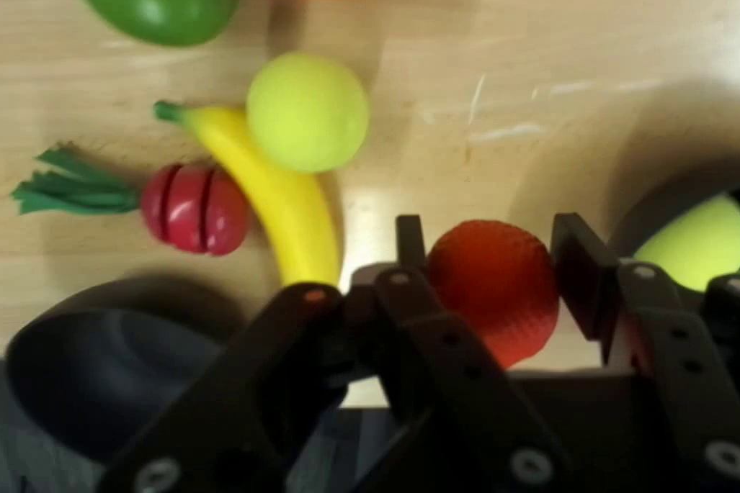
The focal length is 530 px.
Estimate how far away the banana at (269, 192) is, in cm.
29.6
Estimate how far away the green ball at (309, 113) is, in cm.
25.6
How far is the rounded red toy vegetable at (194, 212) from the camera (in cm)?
29.7
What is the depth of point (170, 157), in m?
0.321
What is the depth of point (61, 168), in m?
0.320
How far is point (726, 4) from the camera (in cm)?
25.6
